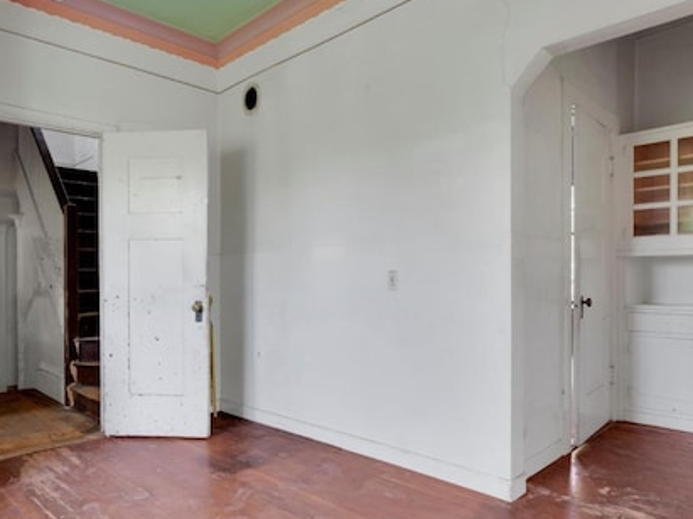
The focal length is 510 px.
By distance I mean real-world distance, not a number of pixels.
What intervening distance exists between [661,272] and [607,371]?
952 mm

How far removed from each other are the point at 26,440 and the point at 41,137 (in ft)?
9.30

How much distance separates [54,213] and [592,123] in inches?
180

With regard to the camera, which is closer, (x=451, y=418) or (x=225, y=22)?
(x=451, y=418)

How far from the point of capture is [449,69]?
2.81m

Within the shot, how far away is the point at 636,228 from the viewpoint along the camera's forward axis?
3935 millimetres

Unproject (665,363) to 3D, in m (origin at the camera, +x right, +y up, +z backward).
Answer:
(2.39, -0.78, -3.81)

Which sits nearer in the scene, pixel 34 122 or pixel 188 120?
pixel 34 122

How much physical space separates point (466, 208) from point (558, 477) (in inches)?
63.9

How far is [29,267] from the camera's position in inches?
204

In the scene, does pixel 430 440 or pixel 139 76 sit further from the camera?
pixel 139 76

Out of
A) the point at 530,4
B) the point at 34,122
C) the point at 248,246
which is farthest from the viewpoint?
the point at 248,246

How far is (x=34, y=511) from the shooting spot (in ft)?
8.09

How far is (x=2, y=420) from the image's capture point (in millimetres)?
4001

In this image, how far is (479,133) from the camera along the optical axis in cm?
269

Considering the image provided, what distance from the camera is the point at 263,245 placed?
3.92 metres

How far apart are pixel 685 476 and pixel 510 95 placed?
2366mm

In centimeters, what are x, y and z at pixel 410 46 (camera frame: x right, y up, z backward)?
(37, 124, -299)

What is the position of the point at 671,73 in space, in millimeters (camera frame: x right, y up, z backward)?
(2568, 1468, -4042)

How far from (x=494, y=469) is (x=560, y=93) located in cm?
227

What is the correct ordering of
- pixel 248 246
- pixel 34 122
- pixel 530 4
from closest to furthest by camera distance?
pixel 530 4 → pixel 34 122 → pixel 248 246

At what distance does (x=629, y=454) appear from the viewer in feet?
10.7

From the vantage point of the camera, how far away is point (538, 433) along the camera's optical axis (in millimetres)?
2947
